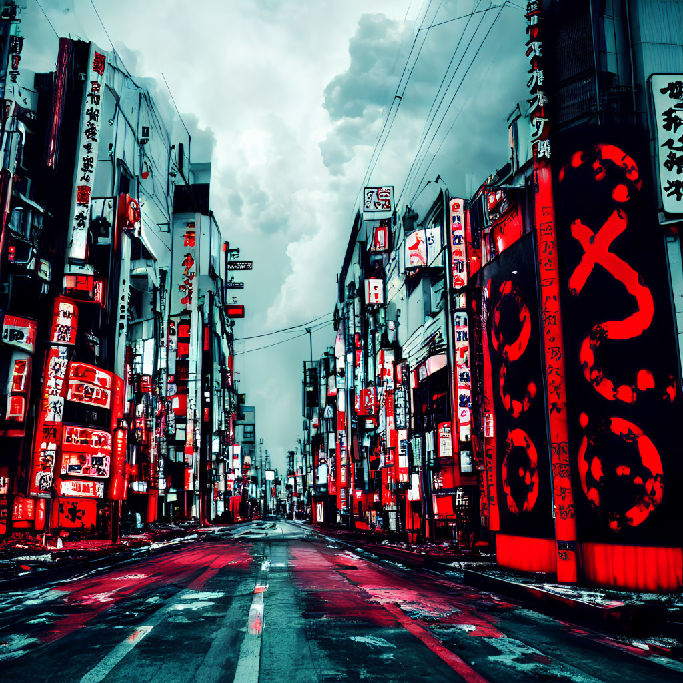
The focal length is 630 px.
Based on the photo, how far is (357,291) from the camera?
66.1 metres

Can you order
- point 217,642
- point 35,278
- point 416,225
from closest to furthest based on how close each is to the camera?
point 217,642 < point 35,278 < point 416,225

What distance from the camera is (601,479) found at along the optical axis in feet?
42.1

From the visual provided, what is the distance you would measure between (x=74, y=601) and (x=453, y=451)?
827 inches

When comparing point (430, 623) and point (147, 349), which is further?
point (147, 349)

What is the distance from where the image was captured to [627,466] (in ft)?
41.0

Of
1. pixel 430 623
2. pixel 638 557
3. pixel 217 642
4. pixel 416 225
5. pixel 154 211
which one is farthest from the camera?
pixel 154 211

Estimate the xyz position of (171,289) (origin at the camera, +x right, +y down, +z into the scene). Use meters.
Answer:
(-18.39, -5.67, 68.19)

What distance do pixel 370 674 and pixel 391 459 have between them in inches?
1367

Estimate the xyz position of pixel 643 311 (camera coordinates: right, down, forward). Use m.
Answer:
(6.14, -0.60, 12.77)

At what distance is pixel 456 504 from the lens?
100ft

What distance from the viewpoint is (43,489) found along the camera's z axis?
28062mm

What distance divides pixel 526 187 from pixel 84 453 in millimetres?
26614

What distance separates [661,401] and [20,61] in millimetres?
35294

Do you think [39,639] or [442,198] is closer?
[39,639]

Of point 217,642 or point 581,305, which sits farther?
point 581,305

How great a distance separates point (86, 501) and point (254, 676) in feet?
108

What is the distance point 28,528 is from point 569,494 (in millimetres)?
26039

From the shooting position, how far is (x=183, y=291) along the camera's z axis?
6806 cm

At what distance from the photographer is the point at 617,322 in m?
13.1

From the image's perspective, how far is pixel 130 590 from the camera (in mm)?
12664

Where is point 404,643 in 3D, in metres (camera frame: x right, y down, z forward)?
(0.73, 3.52, 7.33)

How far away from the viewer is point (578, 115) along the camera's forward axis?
14.8 metres
